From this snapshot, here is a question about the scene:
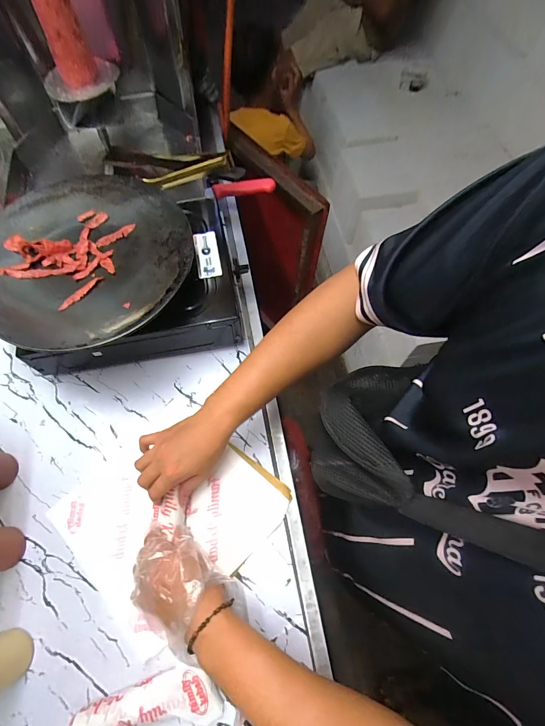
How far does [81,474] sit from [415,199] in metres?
1.360

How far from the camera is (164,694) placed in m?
0.310

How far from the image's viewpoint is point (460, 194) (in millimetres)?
320

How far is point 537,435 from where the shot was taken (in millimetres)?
202

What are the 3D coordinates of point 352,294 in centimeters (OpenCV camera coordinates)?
(8.4, -7.0, 38.1)

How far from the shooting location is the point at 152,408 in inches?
20.07

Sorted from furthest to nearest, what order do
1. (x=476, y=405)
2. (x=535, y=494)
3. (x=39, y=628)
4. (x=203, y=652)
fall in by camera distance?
(x=39, y=628)
(x=203, y=652)
(x=476, y=405)
(x=535, y=494)

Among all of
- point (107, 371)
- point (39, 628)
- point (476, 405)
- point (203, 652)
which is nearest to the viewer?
point (476, 405)

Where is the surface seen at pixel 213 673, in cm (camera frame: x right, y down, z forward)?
(-6.0, 31.3, 27.6)

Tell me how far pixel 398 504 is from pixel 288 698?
0.199 m

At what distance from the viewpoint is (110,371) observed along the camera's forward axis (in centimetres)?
54.1

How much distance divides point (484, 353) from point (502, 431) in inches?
2.22

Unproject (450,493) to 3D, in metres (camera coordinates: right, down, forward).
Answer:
(0.138, 0.107, 0.255)

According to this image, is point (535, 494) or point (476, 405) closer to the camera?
point (535, 494)

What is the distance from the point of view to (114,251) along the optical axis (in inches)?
19.74

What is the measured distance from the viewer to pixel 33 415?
49.3cm

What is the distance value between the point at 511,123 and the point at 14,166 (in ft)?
5.085

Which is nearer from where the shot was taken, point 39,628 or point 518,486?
point 518,486

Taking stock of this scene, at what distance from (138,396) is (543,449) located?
504mm

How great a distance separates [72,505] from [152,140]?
0.793 metres

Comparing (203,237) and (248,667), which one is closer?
(248,667)

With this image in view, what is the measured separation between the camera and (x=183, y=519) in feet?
1.334

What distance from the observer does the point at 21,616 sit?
358mm
